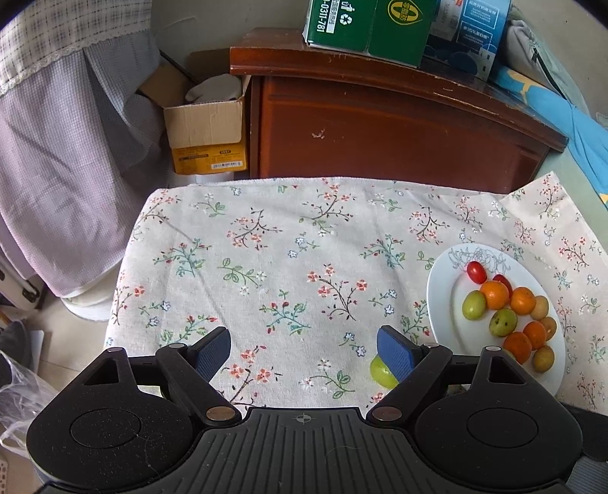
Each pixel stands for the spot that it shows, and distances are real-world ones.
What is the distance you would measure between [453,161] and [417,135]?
7.7 centimetres

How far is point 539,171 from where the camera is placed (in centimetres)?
34.2

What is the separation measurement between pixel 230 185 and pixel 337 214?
130 millimetres

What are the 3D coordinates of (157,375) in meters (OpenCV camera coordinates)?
(-0.052, 0.039, 0.084)

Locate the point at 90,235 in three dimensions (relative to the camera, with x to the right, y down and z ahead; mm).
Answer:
(-363, -47, 379)

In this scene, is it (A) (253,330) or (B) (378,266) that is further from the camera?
(B) (378,266)

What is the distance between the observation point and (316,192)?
328 millimetres

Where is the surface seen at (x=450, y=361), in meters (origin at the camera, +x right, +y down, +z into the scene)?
(0.051, 0.034, 0.085)

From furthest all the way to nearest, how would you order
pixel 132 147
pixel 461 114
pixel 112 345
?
pixel 132 147 → pixel 461 114 → pixel 112 345

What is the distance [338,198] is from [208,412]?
29.7cm

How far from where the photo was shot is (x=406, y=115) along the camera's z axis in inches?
10.87

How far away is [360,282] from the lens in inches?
10.30

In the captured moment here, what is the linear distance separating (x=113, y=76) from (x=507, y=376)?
47.8cm

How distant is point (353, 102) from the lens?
262 millimetres

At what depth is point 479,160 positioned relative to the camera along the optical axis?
1.079 feet

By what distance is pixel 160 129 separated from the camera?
37.4cm

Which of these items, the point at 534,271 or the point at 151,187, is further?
the point at 151,187

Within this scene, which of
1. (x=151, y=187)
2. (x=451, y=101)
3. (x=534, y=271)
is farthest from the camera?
(x=151, y=187)

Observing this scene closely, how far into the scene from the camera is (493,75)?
0.41 m

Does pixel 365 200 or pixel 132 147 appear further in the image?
pixel 132 147

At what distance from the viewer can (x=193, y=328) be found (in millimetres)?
215

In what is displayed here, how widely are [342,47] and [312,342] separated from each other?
0.883 feet

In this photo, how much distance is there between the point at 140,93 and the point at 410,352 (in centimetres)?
47.6
